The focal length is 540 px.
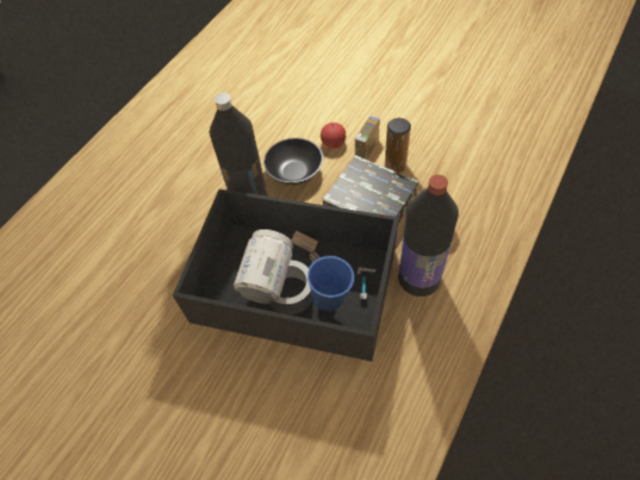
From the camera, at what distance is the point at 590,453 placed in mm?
1742

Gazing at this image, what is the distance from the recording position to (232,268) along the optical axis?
3.795 ft

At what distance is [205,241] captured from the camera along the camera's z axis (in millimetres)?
1087

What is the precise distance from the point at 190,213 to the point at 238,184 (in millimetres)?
181

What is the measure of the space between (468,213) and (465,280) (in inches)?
6.77

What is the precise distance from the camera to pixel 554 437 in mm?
1774

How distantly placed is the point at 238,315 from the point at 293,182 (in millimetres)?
370

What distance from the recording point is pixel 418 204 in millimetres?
901

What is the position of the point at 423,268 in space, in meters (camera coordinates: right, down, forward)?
(0.193, 0.053, 1.004)

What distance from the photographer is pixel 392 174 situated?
1.218m

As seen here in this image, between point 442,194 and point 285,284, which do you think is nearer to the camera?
point 442,194

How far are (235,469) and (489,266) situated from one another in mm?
640

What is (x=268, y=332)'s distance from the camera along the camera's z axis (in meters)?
1.032

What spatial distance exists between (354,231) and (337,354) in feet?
0.847

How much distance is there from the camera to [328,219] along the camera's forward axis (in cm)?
111.5

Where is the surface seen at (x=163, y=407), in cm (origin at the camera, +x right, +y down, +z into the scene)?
(-29.3, 31.5, 99.9)

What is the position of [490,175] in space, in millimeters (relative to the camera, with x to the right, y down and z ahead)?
(395, -149, 1261)

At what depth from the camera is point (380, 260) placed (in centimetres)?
114.7

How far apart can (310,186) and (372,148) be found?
18.5cm
